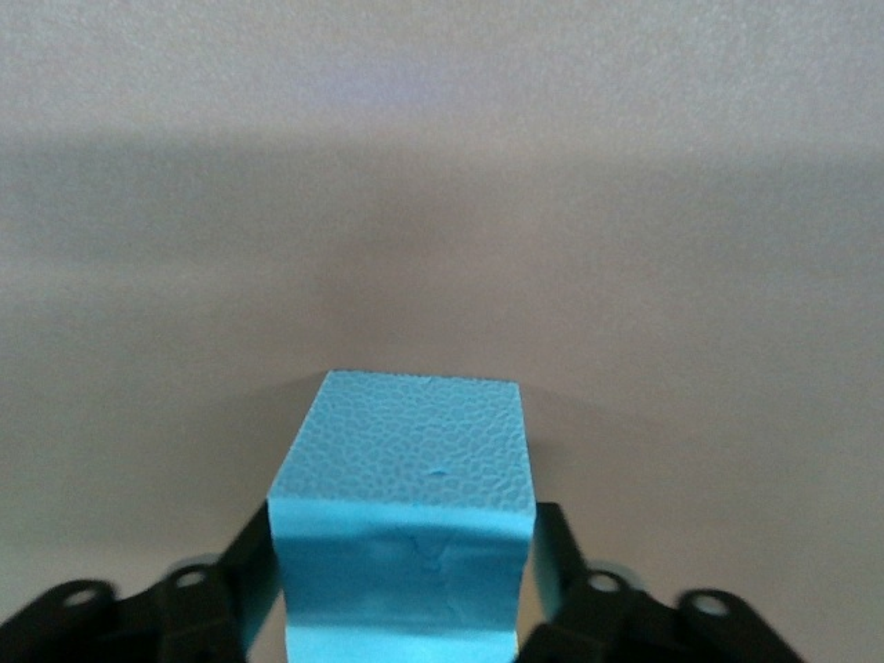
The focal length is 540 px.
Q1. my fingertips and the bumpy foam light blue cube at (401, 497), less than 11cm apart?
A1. Yes

